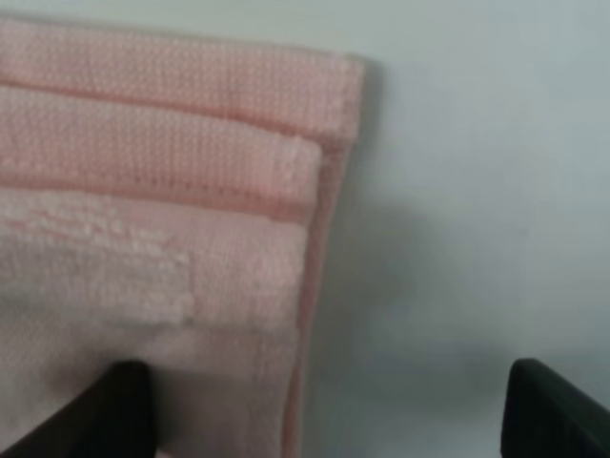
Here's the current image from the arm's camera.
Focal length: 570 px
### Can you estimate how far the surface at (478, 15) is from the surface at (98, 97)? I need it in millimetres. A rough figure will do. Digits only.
63

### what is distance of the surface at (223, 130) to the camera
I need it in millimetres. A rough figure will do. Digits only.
95

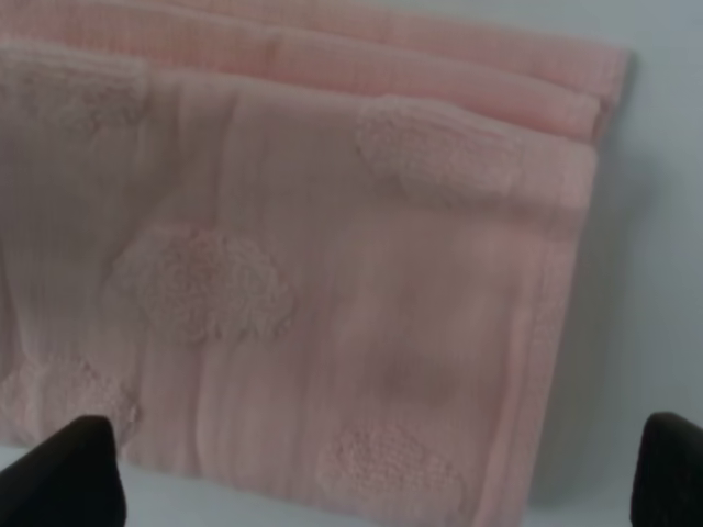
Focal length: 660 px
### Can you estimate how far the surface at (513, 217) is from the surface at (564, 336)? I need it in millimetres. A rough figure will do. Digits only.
39

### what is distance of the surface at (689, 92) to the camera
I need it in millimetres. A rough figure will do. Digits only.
161

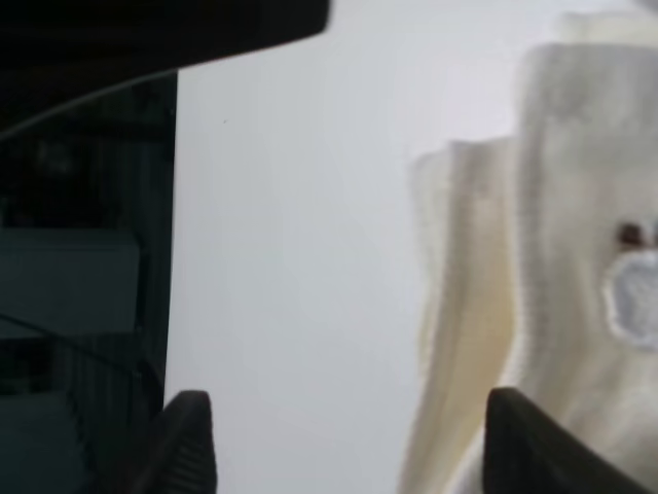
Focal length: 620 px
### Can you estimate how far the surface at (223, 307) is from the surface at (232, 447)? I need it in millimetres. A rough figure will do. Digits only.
85

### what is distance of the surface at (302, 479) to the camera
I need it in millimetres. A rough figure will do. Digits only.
298

